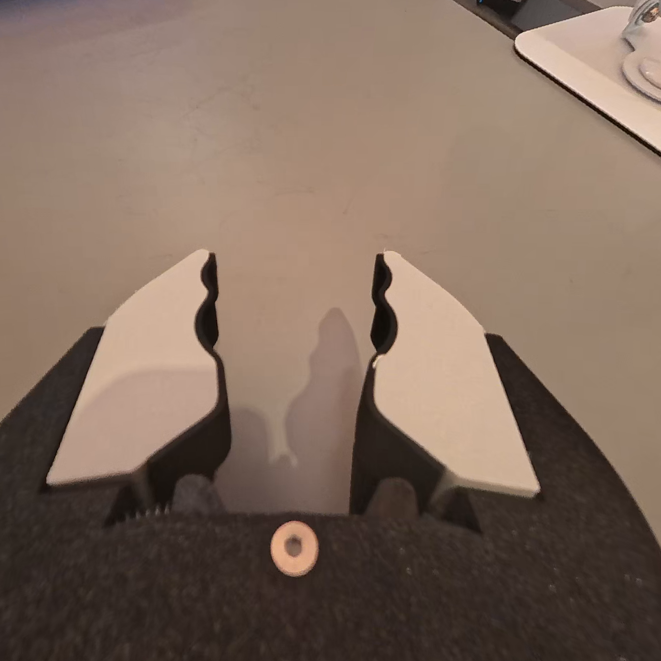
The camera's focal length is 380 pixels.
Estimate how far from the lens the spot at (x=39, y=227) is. 21.1 cm
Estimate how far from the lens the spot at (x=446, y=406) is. 7.8 cm
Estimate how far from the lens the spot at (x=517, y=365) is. 8.8 cm
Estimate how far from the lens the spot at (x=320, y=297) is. 21.1 cm
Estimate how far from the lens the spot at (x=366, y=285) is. 21.6 cm
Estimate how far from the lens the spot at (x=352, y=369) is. 19.6 cm
